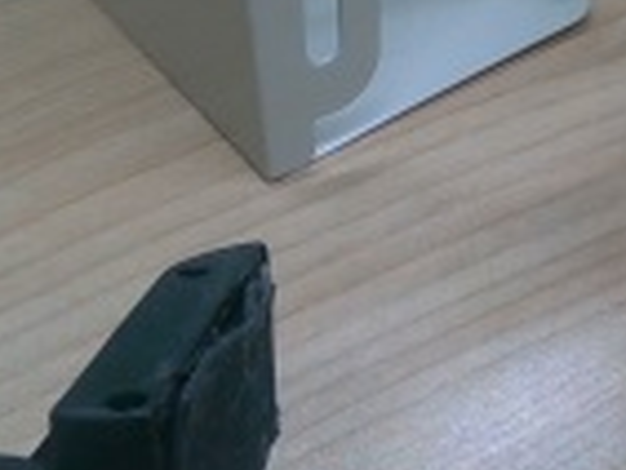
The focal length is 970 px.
The spot at (28,46) is at a depth of 0.206m.
From the camera's viewpoint, the farther of the spot at (277,6) and the spot at (64,170) is the spot at (64,170).
distance from the spot at (437,179) to the spot at (277,6) is roughly 0.042m
The straight-line distance between the spot at (64,170) and the spot at (28,46) is 0.039m.
The scene depth at the spot at (19,321) is 0.157m.
